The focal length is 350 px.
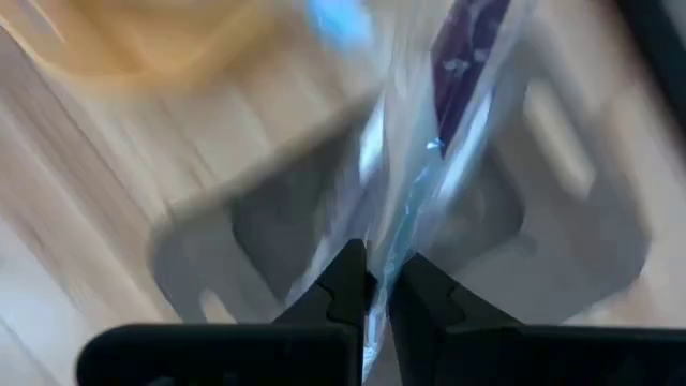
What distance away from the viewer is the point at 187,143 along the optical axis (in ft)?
0.74

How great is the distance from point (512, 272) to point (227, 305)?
19.8 cm

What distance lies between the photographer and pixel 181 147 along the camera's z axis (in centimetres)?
22.6

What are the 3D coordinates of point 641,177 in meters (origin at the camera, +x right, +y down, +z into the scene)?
(0.202, -0.012, 0.233)

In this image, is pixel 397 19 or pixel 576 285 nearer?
pixel 397 19

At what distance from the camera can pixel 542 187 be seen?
0.763 feet

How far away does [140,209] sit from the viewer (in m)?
0.23

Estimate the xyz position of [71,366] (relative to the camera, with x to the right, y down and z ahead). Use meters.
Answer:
(-0.191, 0.120, 0.241)

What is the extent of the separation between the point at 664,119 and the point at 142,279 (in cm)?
36.7

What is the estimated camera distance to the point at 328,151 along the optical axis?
0.748 feet

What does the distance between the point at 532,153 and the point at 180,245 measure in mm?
244

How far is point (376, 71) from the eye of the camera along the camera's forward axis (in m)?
0.22

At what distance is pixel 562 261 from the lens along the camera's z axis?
9.40 inches

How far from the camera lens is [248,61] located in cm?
22.1

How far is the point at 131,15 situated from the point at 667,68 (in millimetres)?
339
